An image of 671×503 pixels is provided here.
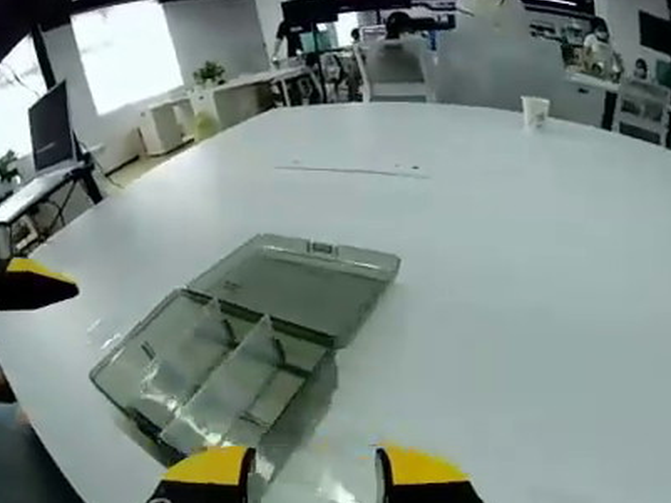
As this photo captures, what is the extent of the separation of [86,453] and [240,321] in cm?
18.0

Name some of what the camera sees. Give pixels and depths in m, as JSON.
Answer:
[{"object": "divider", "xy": [241, 358], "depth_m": 0.222}, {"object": "white cup", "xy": [534, 112], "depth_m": 0.705}, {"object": "open lid", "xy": [298, 286], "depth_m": 0.318}]

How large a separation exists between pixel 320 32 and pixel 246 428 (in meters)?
4.459

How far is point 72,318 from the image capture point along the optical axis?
362 mm

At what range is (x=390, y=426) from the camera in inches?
8.30

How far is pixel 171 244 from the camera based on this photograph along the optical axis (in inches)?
18.66

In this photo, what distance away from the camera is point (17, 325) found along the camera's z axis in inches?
14.44

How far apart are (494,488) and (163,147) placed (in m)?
5.005

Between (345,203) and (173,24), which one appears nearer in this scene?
(345,203)

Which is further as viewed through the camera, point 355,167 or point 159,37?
point 159,37

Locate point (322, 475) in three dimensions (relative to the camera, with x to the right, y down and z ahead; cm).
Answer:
(-0.6, 13.7, 18.6)

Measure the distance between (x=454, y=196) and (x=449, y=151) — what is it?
20.2cm

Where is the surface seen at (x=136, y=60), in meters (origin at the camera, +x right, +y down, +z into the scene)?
(-2.777, -2.905, 4.019)

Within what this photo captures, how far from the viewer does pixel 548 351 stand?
0.781ft

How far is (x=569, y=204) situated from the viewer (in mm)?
425

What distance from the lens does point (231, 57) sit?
210.54 inches

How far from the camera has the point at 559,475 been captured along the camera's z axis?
155 mm

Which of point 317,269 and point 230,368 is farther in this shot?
point 317,269
